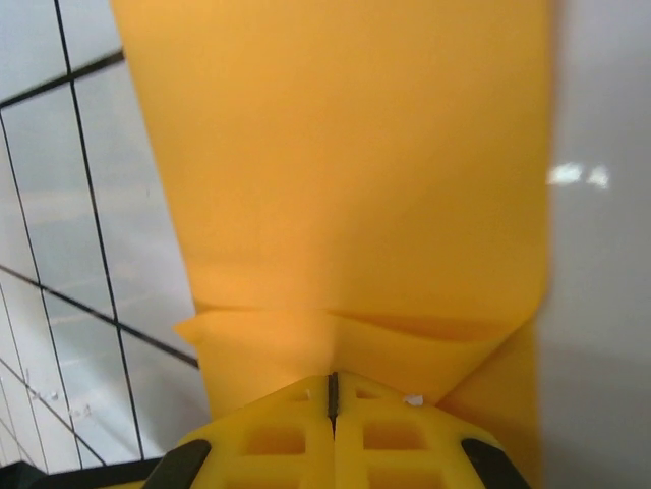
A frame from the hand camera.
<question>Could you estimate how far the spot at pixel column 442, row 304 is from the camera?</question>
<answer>Somewhere near 2.9 inches.</answer>
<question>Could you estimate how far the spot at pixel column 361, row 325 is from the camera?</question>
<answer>Somewhere near 3.3 inches.</answer>
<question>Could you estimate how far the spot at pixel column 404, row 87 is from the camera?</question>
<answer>Somewhere near 2.7 inches.</answer>
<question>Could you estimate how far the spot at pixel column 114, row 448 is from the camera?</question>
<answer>Somewhere near 8.4 inches.</answer>
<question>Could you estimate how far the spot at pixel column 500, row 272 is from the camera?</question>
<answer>Somewhere near 2.6 inches.</answer>
